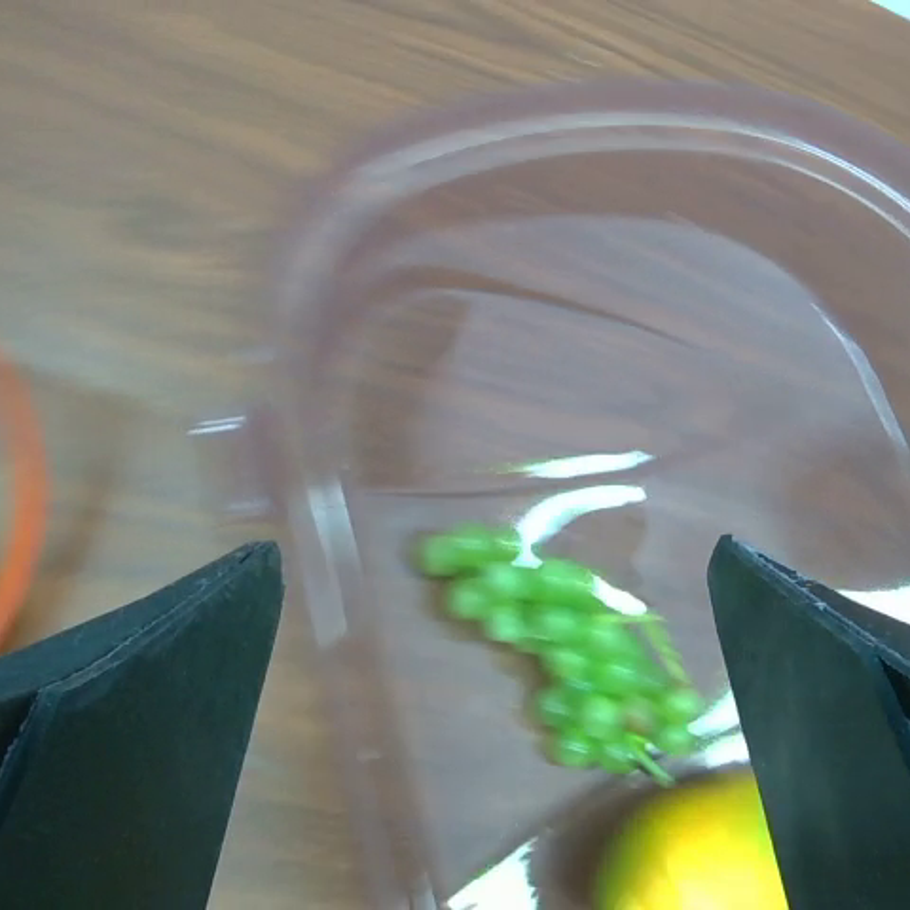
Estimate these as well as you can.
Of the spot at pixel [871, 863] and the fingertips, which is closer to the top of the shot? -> the fingertips
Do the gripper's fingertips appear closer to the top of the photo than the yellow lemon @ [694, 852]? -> yes
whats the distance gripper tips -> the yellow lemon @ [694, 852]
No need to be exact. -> 8in
